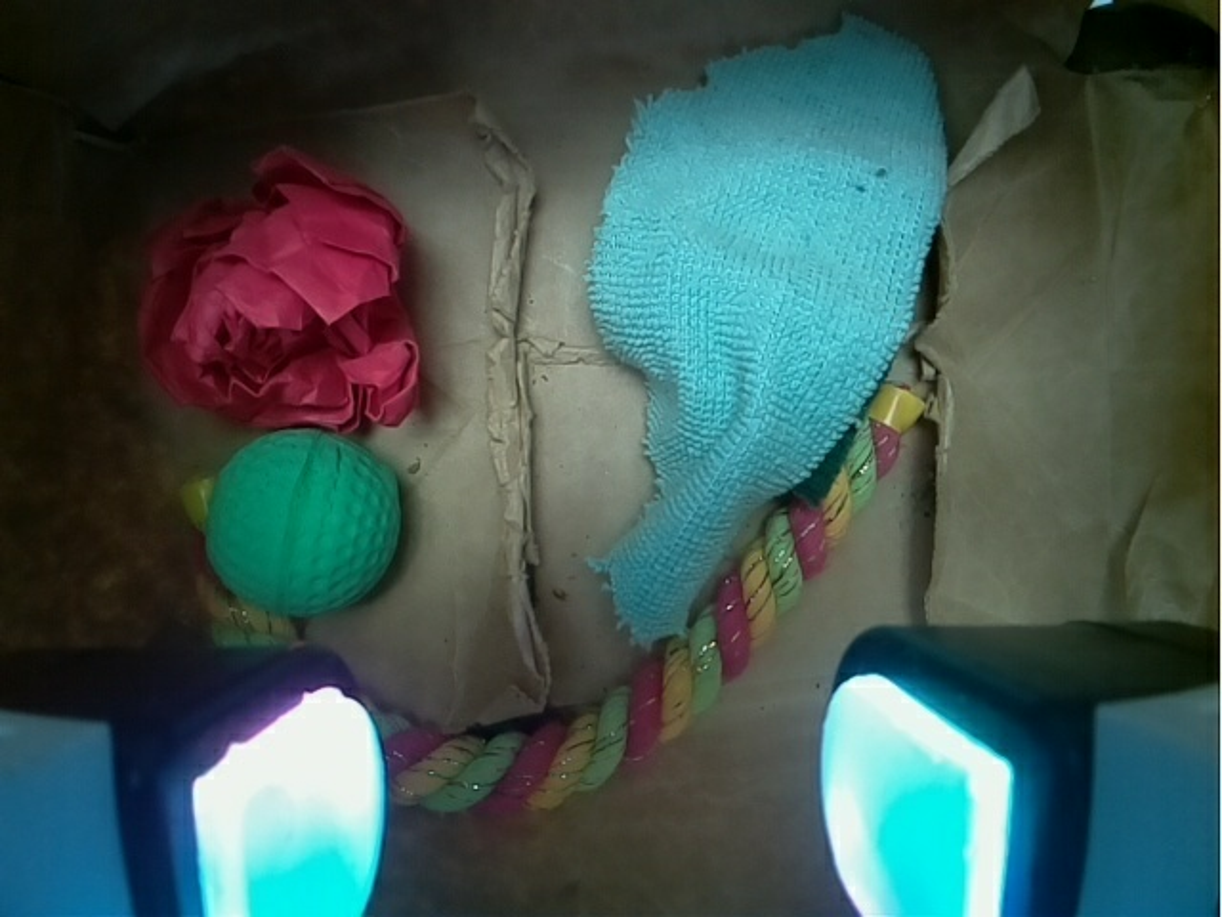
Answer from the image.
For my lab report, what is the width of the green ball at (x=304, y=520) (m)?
Somewhere near 0.041 m.
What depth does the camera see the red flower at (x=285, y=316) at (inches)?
Approximately 4.3 in.
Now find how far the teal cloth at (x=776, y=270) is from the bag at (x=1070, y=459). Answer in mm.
Roughly 107 mm.
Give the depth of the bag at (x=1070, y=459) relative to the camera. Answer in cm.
16.1 cm or so.
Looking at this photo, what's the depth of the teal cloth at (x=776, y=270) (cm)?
Somewhere near 12.3 cm.
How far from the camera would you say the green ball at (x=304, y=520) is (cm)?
It's 12.9 cm away.
